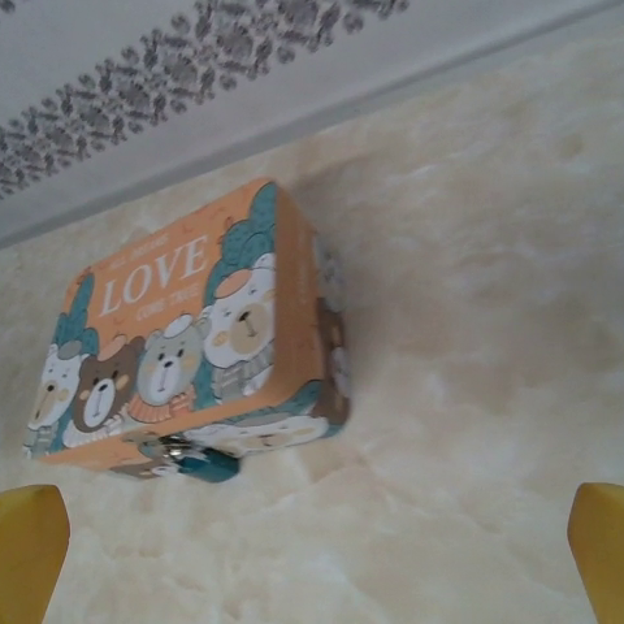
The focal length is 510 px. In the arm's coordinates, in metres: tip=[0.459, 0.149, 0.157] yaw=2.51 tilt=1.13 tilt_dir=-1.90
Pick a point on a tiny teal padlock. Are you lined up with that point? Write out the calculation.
Tiny teal padlock: pixel (199, 462)
Spot straight below the gripper: (519, 586)
Error right in the image ~ -0.148 m
Error up in the image ~ 0.067 m
Image right, in the arm's axes = (cos(yaw), sin(yaw)) = (cos(2.51), sin(2.51)) = (-0.807, 0.590)
Image up, in the arm's axes = (-sin(yaw), cos(yaw)) = (-0.590, -0.807)
Move = error right * image right + error up * image up = -0.148 * (-0.807, 0.590) + 0.067 * (-0.590, -0.807) = (0.080, -0.141) m
Goal = tip + move = (0.459, 0.149) + (0.080, -0.141) = (0.539, 0.008) m
Length of the move = sqrt(0.080**2 + (-0.141)**2) = 0.162 m
Lined up (within 0.02 m)? 0.162 >= 0.02, so no
